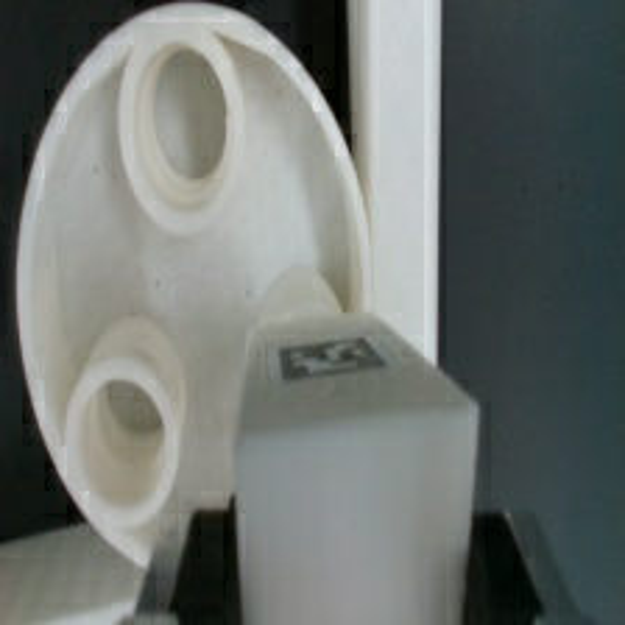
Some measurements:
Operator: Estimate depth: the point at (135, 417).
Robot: Roughly 15.6 cm.
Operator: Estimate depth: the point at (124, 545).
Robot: Roughly 13.9 cm.
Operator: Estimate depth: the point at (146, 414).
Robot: Roughly 15.7 cm.
